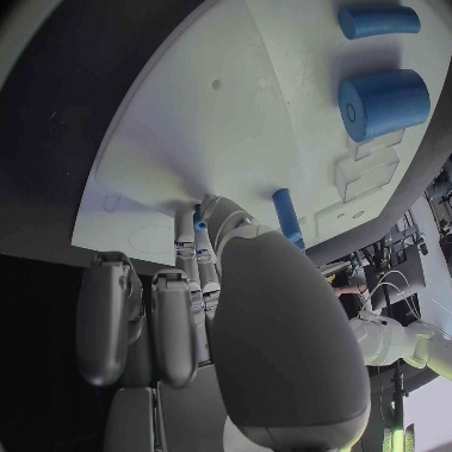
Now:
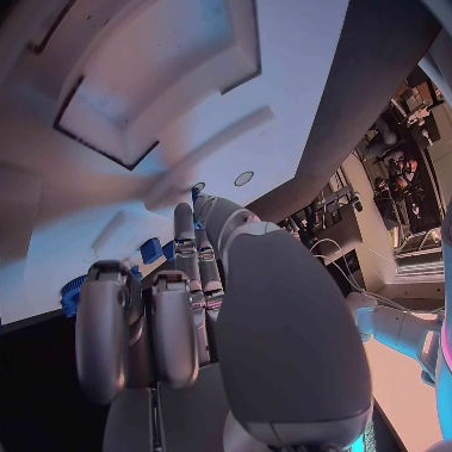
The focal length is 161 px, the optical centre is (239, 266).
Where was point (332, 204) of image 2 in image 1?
[398, 243]
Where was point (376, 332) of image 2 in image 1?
[429, 358]
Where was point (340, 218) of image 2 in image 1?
[405, 259]
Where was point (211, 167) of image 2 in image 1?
[350, 207]
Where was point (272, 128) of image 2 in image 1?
[378, 192]
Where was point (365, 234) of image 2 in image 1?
[428, 279]
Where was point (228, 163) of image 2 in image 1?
[356, 207]
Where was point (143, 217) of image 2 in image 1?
[309, 224]
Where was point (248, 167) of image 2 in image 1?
[361, 209]
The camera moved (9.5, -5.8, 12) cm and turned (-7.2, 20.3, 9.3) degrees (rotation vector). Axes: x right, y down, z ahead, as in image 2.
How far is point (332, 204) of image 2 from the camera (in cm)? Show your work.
Match in image 1: (398, 243)
Lens distortion: too large to triangulate
Depth ≈ 125.8 cm
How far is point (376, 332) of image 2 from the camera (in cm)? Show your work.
Match in image 1: (429, 358)
Lens distortion: too large to triangulate
Depth ≈ 35.0 cm
